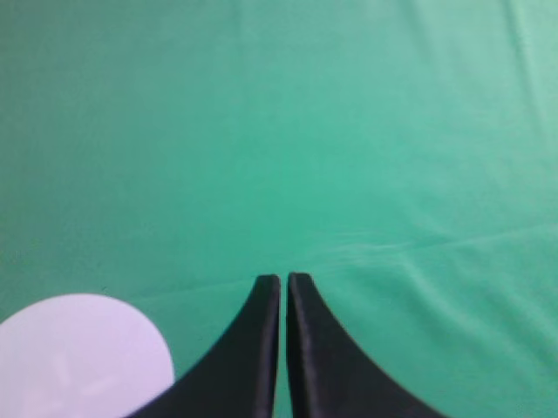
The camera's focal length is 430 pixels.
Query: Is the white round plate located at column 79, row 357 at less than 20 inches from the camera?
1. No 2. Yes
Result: 2
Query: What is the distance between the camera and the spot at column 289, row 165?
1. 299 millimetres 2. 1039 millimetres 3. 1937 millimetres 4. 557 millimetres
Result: 1
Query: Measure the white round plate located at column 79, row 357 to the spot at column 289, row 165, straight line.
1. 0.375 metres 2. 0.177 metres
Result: 2
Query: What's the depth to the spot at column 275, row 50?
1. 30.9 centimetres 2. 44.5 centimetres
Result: 1
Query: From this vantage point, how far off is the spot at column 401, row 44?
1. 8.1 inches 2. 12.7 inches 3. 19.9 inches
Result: 2
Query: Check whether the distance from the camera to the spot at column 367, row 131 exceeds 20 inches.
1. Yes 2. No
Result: 2
